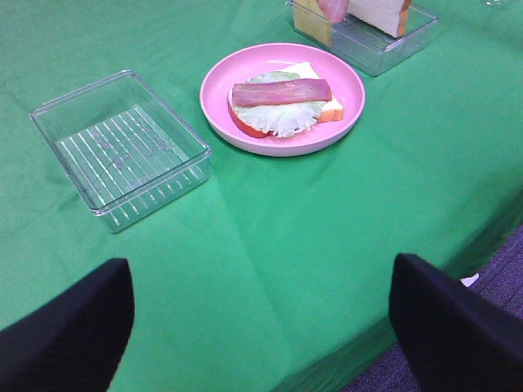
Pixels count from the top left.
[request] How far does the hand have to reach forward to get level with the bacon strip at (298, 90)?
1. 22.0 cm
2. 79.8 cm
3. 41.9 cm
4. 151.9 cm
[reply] 3
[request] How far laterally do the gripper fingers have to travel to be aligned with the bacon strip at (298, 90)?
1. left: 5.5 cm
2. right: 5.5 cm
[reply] 2
